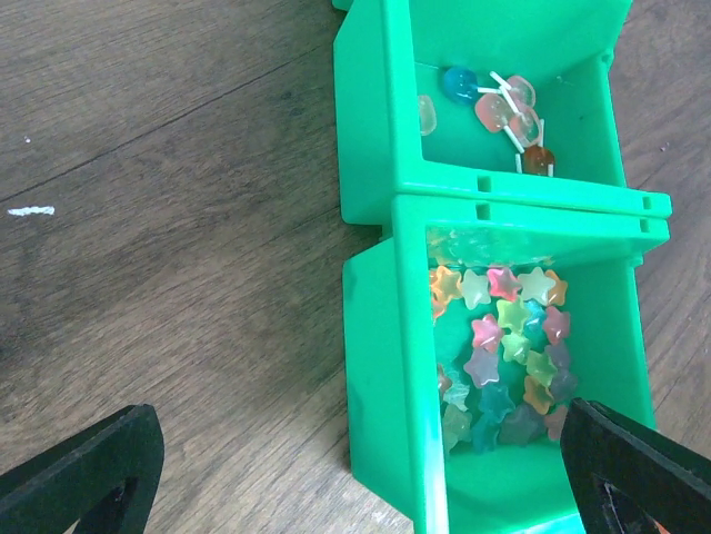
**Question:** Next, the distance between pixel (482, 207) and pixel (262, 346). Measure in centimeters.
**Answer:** 11.2cm

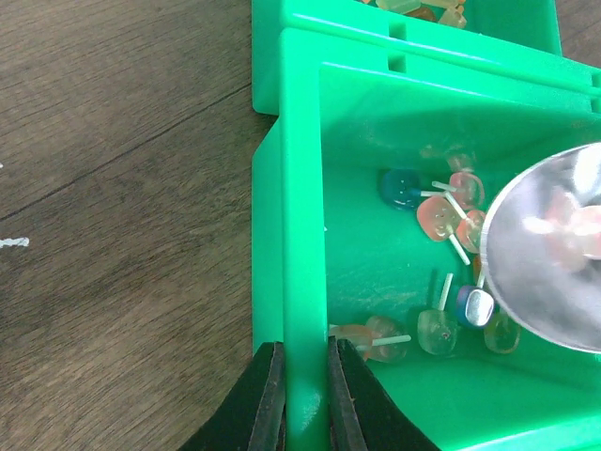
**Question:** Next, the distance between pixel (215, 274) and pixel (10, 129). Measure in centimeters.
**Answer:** 9.5cm

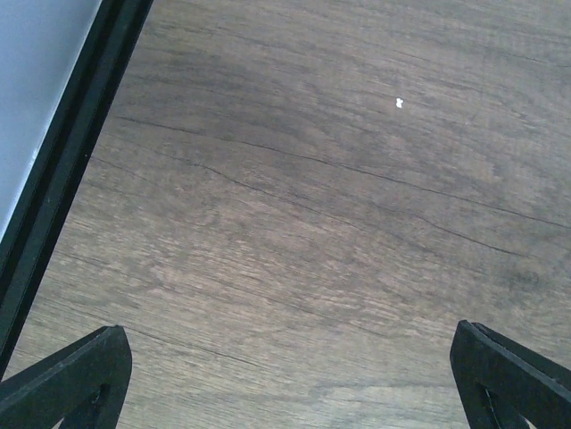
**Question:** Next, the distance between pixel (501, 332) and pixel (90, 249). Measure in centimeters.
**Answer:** 30.0cm

